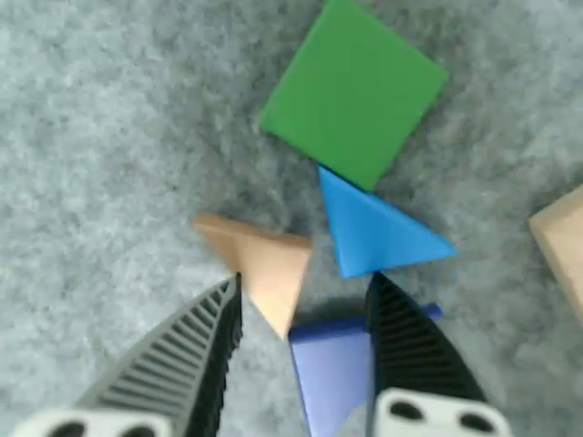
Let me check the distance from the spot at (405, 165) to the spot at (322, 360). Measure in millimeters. Around 66 millimeters.
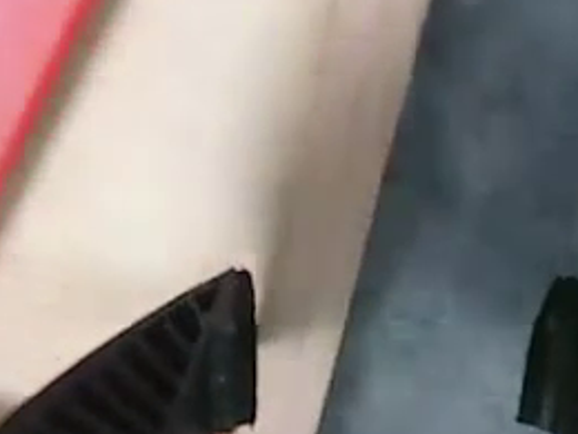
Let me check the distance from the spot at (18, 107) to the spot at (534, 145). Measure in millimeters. Around 64 millimeters.
